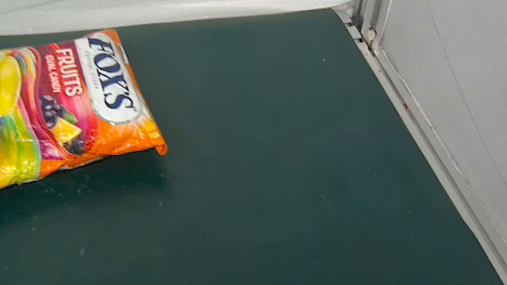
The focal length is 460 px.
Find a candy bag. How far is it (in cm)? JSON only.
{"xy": [44, 108], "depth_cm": 32.9}
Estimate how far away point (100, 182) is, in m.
0.351
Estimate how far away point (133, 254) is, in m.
0.315
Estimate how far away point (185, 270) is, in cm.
31.2
